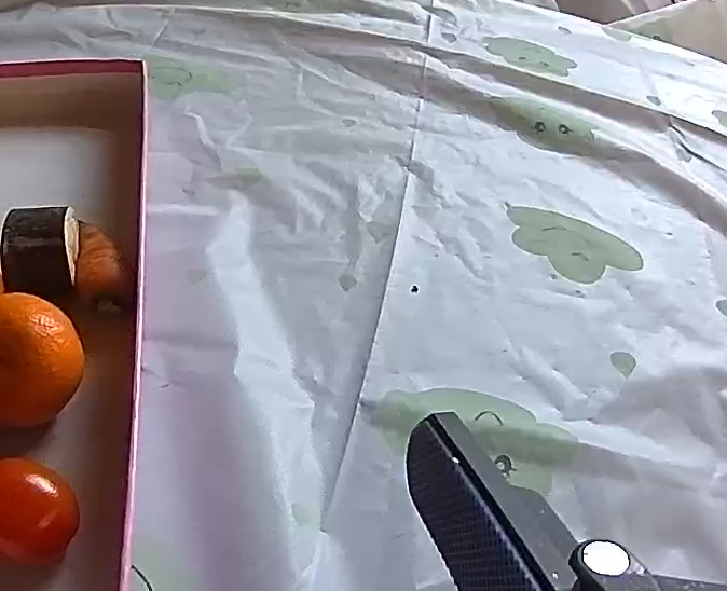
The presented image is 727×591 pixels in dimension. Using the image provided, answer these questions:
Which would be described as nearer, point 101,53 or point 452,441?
point 452,441

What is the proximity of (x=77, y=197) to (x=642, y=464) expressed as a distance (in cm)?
25.4

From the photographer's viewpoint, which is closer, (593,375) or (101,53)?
(593,375)

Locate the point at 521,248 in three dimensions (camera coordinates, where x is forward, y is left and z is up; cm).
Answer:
(29.5, -7.2, 2.0)

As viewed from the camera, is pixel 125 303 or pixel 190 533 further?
pixel 125 303

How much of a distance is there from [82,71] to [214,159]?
0.09 metres

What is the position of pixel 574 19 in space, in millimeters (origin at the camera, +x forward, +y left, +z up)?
(497, -186, 214)

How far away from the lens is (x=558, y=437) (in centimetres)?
22.6

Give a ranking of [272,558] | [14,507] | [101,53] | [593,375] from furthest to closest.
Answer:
[101,53]
[593,375]
[272,558]
[14,507]

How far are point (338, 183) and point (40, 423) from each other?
179 mm

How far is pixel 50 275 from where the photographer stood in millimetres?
205

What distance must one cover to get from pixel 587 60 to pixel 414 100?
164 mm

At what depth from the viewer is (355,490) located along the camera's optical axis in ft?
0.66

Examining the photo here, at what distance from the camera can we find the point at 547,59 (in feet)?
1.42

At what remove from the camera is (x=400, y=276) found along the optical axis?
271 millimetres

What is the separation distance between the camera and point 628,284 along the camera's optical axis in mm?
289

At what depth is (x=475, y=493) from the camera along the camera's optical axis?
0.10 metres

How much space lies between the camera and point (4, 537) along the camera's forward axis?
14.4 centimetres

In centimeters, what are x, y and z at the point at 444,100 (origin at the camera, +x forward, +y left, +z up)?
(37.4, -5.1, 11.0)

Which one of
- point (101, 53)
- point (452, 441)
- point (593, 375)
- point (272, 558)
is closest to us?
point (452, 441)

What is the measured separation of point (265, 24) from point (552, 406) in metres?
0.30

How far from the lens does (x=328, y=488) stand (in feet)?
0.65

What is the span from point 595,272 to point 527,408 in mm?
89
